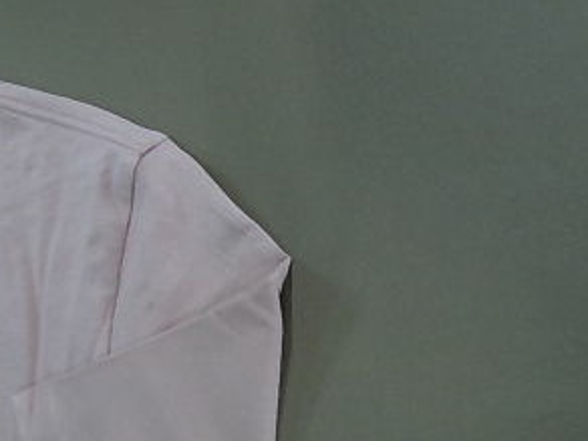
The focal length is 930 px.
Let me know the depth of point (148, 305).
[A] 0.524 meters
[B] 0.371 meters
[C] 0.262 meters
[B]
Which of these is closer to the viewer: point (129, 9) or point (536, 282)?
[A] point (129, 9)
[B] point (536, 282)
[B]
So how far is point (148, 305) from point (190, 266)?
0.023 meters
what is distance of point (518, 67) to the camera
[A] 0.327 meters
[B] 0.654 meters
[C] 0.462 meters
[A]
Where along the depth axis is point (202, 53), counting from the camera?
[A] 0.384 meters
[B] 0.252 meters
[A]
